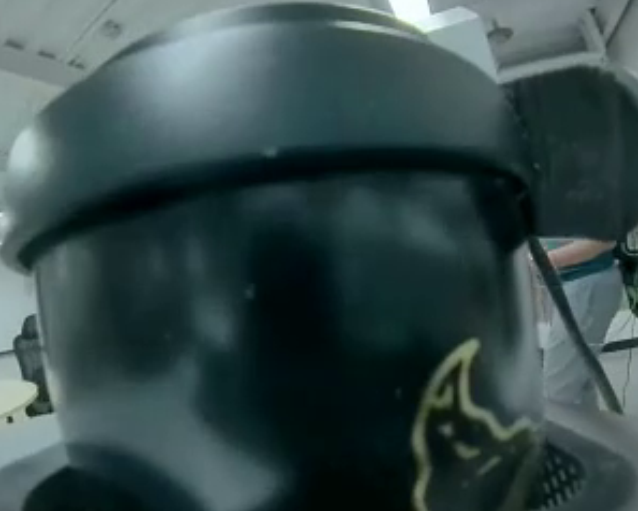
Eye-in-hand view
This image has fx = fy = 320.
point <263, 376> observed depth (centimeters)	8
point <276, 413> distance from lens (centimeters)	8
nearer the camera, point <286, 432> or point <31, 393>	point <286, 432>
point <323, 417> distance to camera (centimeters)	8
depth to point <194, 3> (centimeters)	154
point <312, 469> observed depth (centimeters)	8
